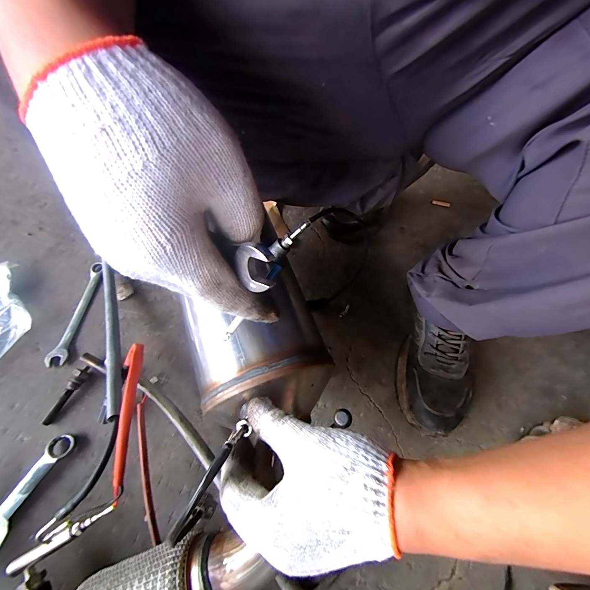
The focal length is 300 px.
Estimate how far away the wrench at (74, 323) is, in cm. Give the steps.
Opposite edges: (101, 263), (49, 368)
Actual span parallel to the image plane ≈ 20.2 cm
Span in pixels = √((101 − 49)² + (368 − 263)²) = 117 px
Depth = focal length × actual span ÷ span in pixels = 300 × 20.2 ÷ 117 = 51.8 cm
